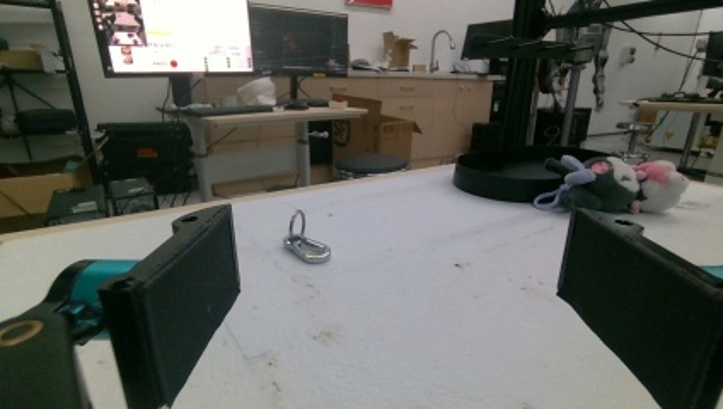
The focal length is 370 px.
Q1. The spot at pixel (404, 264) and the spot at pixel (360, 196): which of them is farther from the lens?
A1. Comparing how far the spot at pixel (404, 264) and the spot at pixel (360, 196) are from the camera, the farther is the spot at pixel (360, 196).

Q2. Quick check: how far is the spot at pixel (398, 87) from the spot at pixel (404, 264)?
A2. In the real scene, the spot at pixel (398, 87) and the spot at pixel (404, 264) are separated by 2.86 m, point to point.

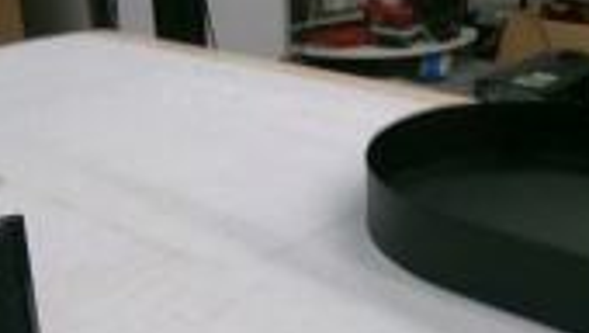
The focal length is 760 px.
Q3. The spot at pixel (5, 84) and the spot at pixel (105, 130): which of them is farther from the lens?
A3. Comparing how far the spot at pixel (5, 84) and the spot at pixel (105, 130) are from the camera, the farther is the spot at pixel (5, 84).

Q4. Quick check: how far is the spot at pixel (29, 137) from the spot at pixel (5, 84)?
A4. In the real scene, the spot at pixel (29, 137) and the spot at pixel (5, 84) are separated by 0.13 m, point to point.

